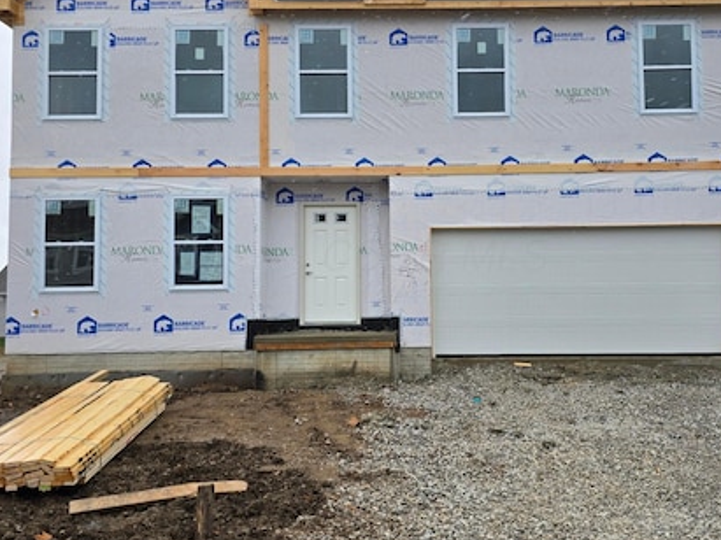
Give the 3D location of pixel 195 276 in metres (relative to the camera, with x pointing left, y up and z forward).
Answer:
(2.58, -0.09, 10.91)

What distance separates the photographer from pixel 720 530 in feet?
14.6

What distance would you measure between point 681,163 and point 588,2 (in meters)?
3.03

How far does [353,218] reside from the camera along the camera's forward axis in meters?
11.3

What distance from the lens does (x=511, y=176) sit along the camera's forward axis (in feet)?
34.8

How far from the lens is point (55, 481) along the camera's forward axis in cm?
552

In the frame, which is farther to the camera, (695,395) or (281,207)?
(281,207)

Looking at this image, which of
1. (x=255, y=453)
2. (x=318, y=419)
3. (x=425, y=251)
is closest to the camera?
(x=255, y=453)

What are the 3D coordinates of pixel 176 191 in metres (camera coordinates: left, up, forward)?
(2.90, 1.26, 10.97)

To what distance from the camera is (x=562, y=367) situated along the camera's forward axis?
33.9 ft

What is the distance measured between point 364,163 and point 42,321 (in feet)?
18.4

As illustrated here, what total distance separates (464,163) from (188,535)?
7.58 m

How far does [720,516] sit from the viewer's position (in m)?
4.74

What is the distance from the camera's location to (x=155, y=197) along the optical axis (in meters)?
11.0

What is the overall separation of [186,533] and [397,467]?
2.14 metres

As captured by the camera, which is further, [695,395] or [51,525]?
[695,395]

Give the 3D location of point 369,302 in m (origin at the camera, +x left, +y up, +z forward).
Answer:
(-0.17, -0.54, 11.15)

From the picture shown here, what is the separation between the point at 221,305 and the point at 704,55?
883 cm

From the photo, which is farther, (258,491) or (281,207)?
(281,207)

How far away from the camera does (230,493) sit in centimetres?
542

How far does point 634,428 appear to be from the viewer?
7.19 m

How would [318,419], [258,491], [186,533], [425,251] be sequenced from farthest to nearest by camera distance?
[425,251] → [318,419] → [258,491] → [186,533]

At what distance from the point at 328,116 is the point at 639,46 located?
17.3 feet
